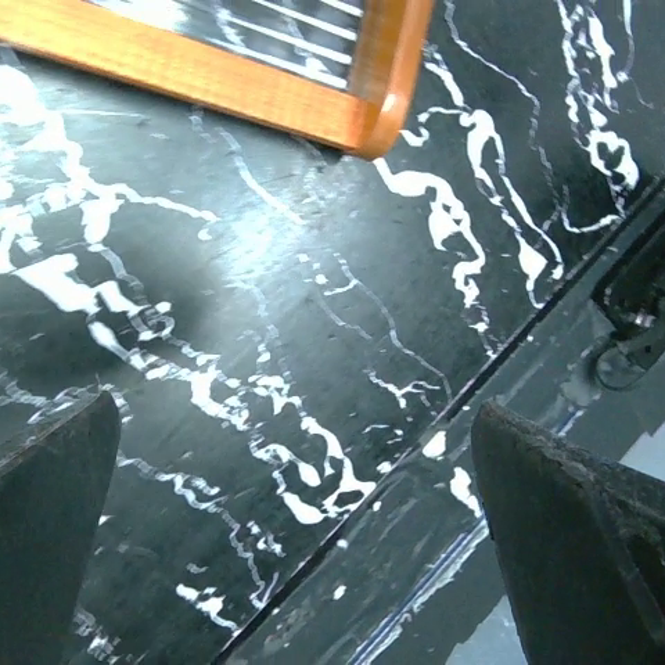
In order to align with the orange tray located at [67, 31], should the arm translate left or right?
left

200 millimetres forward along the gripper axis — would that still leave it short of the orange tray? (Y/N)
N

